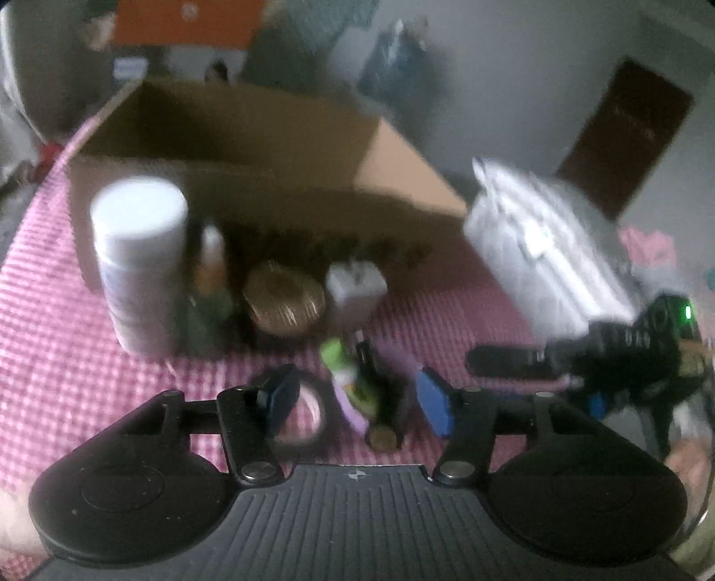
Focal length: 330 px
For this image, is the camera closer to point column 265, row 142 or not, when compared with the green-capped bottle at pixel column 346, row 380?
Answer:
no
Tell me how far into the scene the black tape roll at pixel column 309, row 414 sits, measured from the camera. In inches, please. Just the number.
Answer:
8
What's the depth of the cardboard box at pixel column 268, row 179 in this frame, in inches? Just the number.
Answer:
7
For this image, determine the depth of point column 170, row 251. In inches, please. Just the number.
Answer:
6
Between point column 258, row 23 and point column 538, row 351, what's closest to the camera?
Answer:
point column 538, row 351
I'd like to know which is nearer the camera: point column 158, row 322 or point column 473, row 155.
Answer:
point column 158, row 322
